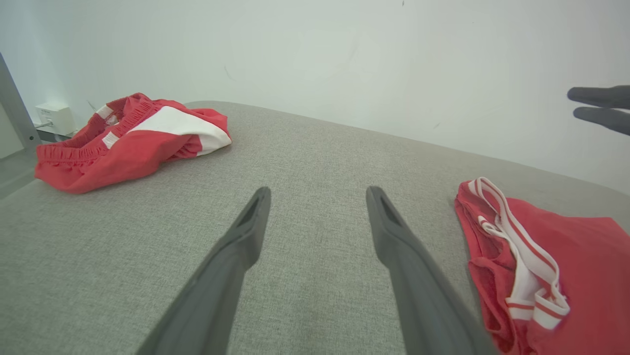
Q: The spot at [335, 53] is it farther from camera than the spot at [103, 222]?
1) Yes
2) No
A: 1
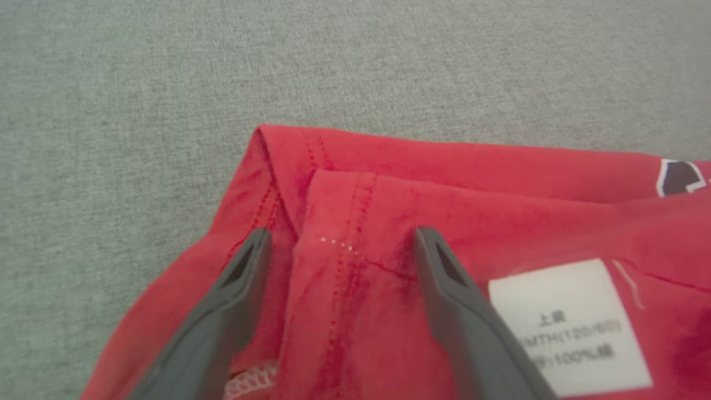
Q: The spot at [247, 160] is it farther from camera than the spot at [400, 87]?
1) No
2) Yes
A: 1
